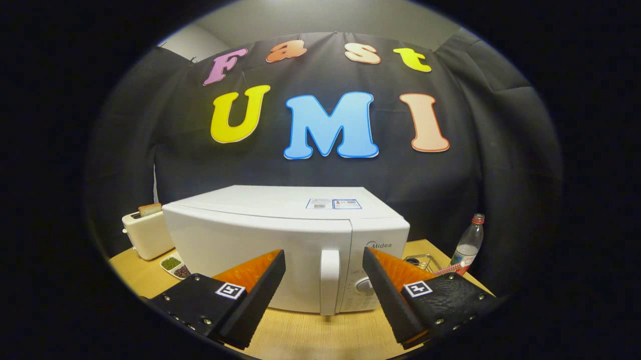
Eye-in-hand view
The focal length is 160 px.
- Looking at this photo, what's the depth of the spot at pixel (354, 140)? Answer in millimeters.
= 546
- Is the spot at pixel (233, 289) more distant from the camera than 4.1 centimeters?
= yep
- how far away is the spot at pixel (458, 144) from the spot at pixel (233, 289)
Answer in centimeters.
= 73.0
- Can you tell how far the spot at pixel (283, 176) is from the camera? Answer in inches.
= 23.0
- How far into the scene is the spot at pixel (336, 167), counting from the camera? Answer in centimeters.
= 56.2
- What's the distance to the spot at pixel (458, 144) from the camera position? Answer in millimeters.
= 452
